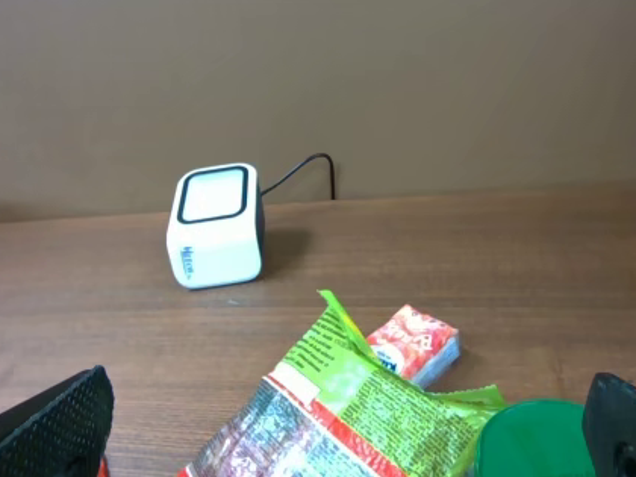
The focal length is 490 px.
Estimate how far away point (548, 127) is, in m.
0.57
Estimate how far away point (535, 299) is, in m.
0.41
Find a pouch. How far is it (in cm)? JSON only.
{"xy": [338, 414], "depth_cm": 26.0}
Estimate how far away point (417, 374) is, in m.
0.32
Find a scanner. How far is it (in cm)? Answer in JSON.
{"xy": [220, 227], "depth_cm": 47.6}
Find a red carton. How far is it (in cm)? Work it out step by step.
Pixel: (414, 346)
Edges: (390, 317), (444, 371)
Size in the image = √((444 - 390)² + (371 - 317)²) = 76 px
True size ≈ 5.3 cm
Distance from the camera = focal length × true size / size in the image = 490 × 5.3 / 76 = 34.2 cm
